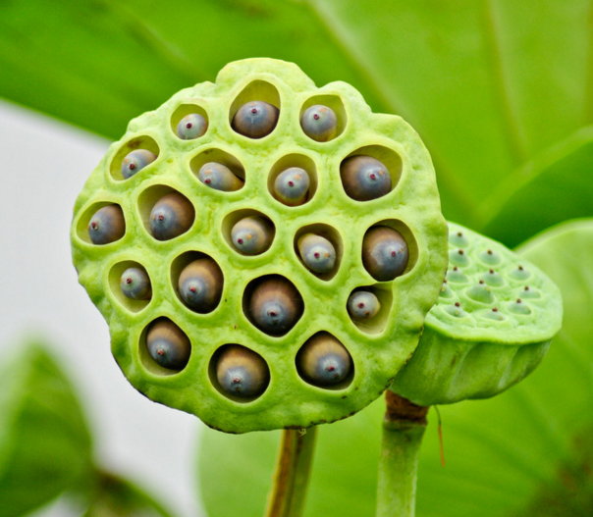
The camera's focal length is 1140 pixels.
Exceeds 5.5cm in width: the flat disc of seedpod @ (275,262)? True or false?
true
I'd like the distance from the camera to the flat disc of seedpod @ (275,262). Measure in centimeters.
30.4cm
